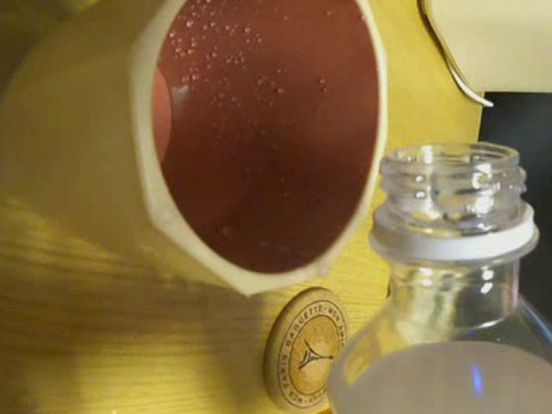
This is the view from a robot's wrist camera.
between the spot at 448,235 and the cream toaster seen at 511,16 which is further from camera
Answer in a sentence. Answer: From the camera's viewpoint, the farther of the spot at 448,235 and the cream toaster seen at 511,16 is the cream toaster seen at 511,16.
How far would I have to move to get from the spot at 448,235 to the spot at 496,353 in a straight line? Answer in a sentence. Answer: The spot at 448,235 and the spot at 496,353 sit about 32 mm from each other.
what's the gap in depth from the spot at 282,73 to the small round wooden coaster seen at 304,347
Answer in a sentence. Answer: How much farther the small round wooden coaster seen at 304,347 is than the spot at 282,73 from the camera: 129 mm.
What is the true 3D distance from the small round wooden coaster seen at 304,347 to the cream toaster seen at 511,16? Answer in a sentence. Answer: The Euclidean distance from the small round wooden coaster seen at 304,347 to the cream toaster seen at 511,16 measures 350 mm.
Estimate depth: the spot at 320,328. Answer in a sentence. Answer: Relative to the camera, the spot at 320,328 sits at a depth of 263 mm.
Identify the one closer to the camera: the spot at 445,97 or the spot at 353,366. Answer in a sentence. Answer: In this photo, of the spot at 445,97 and the spot at 353,366, the one closer to the camera is the spot at 353,366.
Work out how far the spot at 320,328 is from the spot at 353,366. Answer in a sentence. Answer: A straight line from the spot at 320,328 to the spot at 353,366 would be 170 mm long.
